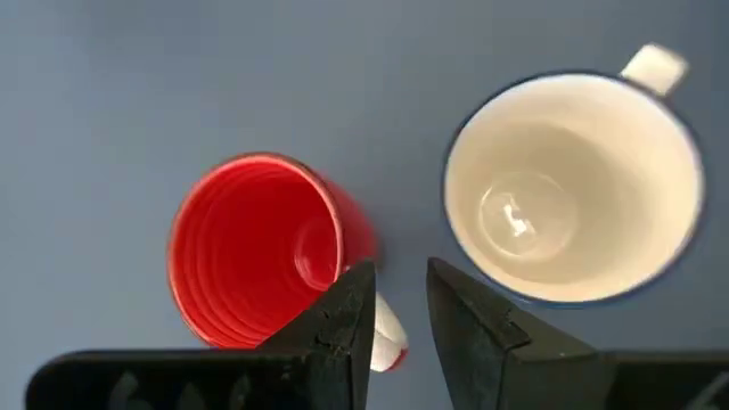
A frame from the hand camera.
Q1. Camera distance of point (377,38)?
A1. 27.3 cm

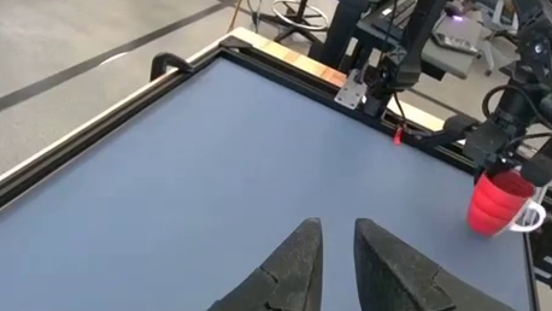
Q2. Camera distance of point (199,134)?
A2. 69.8 cm

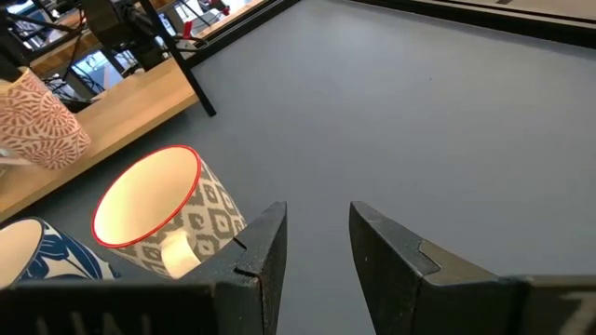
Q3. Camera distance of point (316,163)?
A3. 31.6 cm

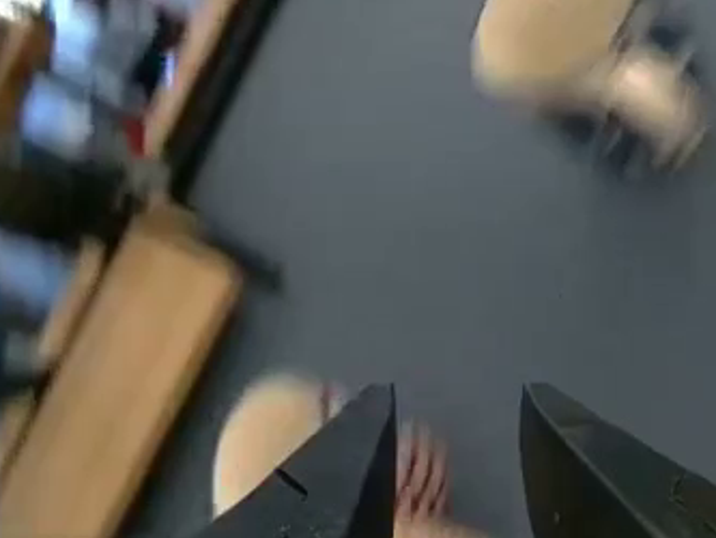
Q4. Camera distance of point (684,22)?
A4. 33.8 cm

